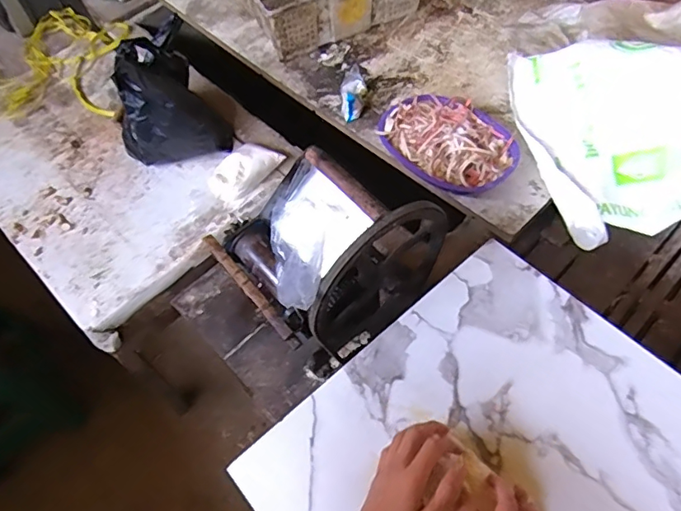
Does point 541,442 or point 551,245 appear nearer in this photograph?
point 541,442

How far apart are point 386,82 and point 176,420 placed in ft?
3.66

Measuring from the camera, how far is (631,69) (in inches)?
39.11

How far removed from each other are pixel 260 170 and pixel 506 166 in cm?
53.6

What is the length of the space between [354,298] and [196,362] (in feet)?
3.09

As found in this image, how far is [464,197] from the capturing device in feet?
3.54

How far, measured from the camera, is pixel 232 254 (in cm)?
80.5

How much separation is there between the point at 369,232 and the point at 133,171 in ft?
2.70

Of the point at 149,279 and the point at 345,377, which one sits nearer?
the point at 345,377

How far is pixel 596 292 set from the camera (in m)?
1.14

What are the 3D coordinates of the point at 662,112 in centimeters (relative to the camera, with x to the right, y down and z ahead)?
(60.4, -26.8, 96.5)

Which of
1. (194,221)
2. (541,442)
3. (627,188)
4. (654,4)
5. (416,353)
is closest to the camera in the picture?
(541,442)

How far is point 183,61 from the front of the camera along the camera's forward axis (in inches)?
47.99

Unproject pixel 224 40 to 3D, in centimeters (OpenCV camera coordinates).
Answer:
(-32.7, -60.7, 145.3)

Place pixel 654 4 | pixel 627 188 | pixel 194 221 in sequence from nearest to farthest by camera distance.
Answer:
pixel 627 188
pixel 194 221
pixel 654 4

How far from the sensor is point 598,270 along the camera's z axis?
1.17 meters

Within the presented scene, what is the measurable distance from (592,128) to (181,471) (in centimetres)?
134.0

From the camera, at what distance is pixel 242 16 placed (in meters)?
1.52

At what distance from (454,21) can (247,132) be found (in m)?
0.67

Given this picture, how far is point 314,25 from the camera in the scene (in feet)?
4.40

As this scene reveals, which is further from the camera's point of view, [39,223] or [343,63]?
[343,63]

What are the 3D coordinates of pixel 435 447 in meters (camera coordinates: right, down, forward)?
(0.095, 0.192, 0.516)

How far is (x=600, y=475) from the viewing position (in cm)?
59.4
